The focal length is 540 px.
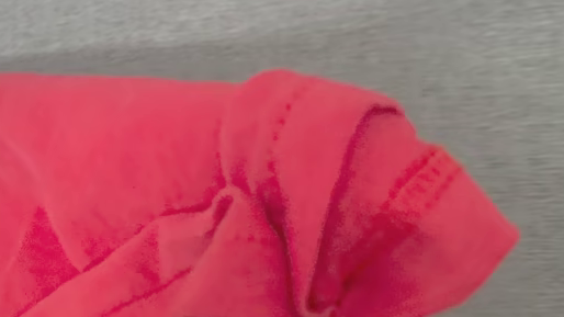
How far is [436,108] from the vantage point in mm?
171

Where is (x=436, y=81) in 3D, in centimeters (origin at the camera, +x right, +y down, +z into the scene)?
(4.9, -2.4, 17.2)

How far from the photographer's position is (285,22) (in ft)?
0.624

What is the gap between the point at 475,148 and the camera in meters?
0.167

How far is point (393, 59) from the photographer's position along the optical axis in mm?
177

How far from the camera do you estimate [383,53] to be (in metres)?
0.178

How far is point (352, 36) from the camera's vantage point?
182 mm

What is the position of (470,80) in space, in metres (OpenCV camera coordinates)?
(0.059, -0.024, 0.169)

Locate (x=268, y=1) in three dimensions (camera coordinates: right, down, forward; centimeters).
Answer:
(-0.5, -5.5, 19.3)

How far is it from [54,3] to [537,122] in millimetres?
188

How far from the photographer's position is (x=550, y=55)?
0.531 feet

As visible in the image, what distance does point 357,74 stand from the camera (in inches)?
7.09

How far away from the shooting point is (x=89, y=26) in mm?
218
